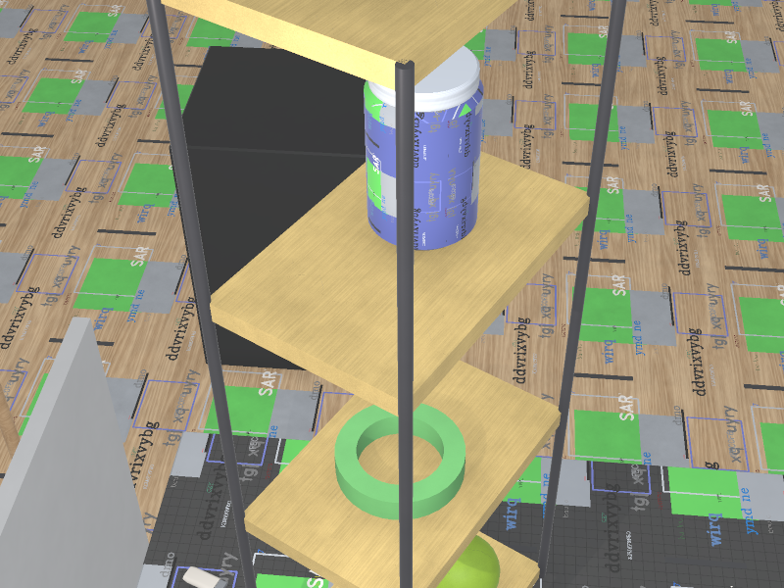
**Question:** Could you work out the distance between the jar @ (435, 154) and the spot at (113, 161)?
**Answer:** Close to 2.6 meters.

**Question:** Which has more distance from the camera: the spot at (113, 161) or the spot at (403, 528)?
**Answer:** I think the spot at (113, 161).

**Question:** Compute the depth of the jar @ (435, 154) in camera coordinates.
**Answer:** Estimated at 0.8 meters.

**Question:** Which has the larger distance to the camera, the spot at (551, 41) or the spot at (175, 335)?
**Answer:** Looks like the spot at (551, 41).

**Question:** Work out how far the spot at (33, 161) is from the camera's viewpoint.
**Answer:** 3.3 meters.

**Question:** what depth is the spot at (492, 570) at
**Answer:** 1.2 meters, roughly.

